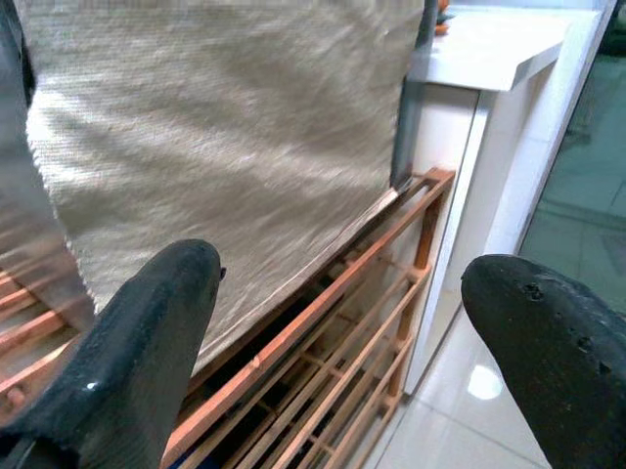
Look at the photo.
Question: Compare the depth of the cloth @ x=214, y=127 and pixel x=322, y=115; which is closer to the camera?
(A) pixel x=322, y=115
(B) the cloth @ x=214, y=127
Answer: (B)

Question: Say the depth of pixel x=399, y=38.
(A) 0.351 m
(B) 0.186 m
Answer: (A)

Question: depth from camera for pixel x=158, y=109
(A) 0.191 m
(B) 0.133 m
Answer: (A)

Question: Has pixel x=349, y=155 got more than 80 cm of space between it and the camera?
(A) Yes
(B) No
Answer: (B)

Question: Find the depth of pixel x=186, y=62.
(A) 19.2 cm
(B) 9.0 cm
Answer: (A)

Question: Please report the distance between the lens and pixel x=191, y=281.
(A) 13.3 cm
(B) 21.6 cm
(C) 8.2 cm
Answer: (C)

